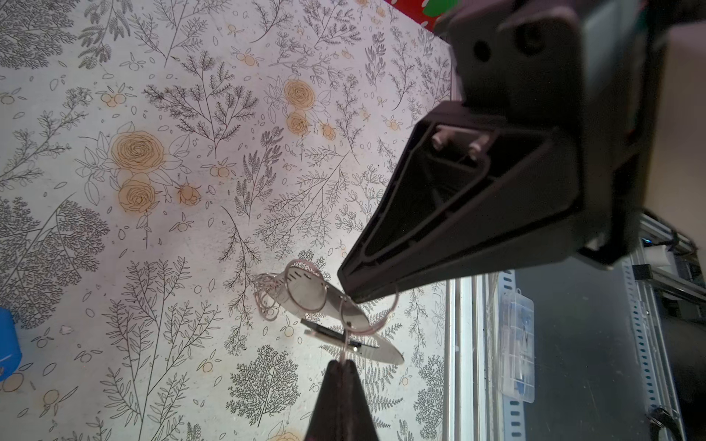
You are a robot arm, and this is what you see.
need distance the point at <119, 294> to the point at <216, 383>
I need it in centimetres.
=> Approximately 10.4 cm.
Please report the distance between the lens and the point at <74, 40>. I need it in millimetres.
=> Approximately 228 mm.
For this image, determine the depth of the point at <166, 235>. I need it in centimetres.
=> Approximately 22.1 cm.
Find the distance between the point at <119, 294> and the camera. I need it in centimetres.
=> Approximately 20.0 cm.
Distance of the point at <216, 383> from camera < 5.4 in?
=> No.
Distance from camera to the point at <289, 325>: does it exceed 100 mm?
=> Yes.
